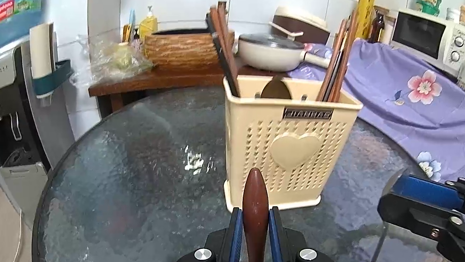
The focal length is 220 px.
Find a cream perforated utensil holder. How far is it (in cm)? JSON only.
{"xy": [286, 145], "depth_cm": 21.9}
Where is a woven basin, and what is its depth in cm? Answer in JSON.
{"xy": [183, 48], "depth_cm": 66.7}
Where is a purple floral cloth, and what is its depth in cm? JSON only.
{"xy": [427, 103], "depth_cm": 64.4}
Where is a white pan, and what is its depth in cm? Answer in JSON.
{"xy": [268, 51], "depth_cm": 74.8}
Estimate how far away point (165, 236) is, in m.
0.23
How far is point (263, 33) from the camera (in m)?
1.10
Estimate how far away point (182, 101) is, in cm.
53.7
